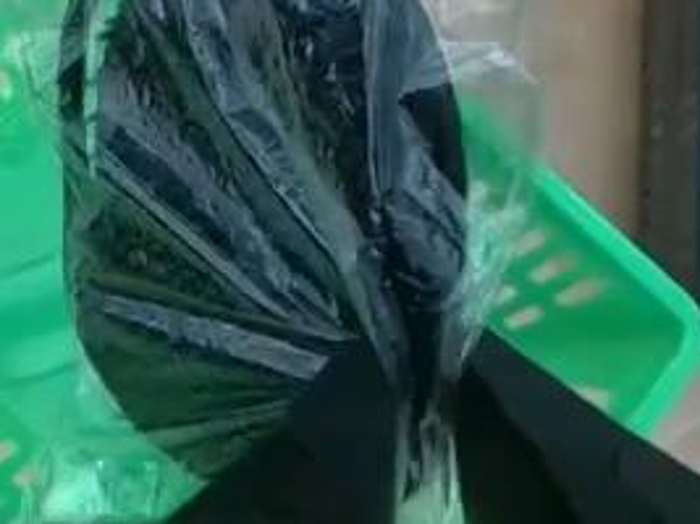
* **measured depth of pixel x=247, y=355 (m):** 0.11
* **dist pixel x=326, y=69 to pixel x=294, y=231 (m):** 0.02
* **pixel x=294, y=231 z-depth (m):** 0.11
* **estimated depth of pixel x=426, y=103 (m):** 0.11
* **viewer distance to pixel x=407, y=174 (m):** 0.11
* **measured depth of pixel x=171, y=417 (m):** 0.12
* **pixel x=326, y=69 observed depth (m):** 0.11
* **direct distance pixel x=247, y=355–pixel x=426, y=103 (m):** 0.04
